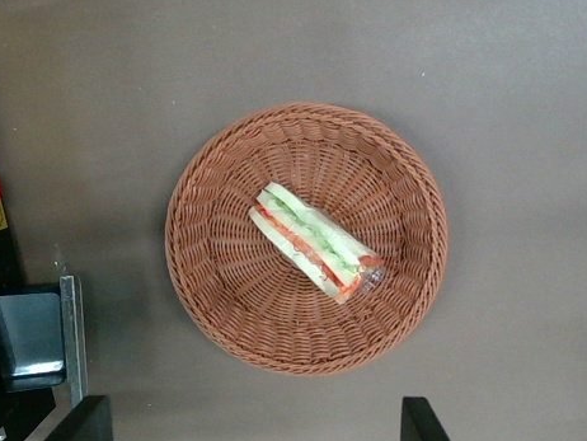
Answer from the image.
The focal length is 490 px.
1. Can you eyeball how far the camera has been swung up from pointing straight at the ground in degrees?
13°
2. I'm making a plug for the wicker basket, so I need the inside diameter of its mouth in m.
0.275 m
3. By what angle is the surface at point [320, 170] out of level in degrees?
3°
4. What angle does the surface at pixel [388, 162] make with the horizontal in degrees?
64°
